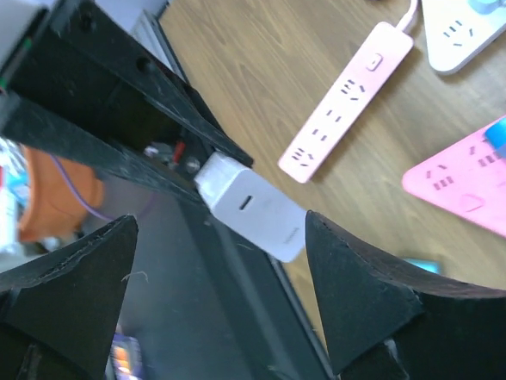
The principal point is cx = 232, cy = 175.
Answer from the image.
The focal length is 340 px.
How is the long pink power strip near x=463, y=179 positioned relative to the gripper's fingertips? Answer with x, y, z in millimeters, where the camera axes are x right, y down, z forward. [215, -16, 156]
